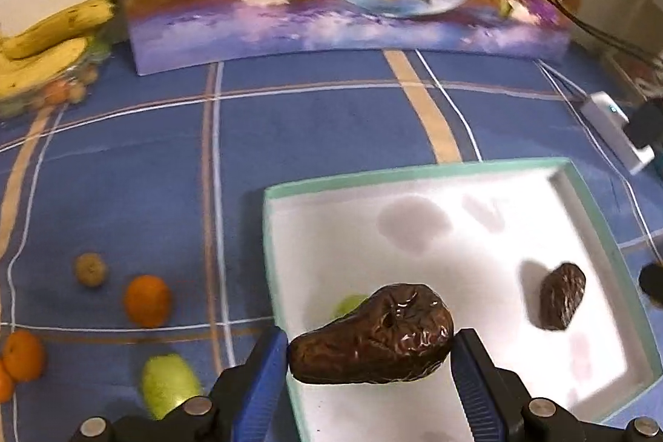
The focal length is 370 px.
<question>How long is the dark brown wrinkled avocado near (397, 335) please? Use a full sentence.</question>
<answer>In the real world, the longest dimension of the dark brown wrinkled avocado near (397, 335) is about 5.3 cm.</answer>
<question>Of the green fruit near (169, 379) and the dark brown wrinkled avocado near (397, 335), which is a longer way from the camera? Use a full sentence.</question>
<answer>Of the pair the green fruit near (169, 379) and the dark brown wrinkled avocado near (397, 335), the one farther out is the green fruit.</answer>
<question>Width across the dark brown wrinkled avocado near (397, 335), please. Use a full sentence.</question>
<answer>Width-wise, the dark brown wrinkled avocado near (397, 335) comes in at 2.8 cm.</answer>
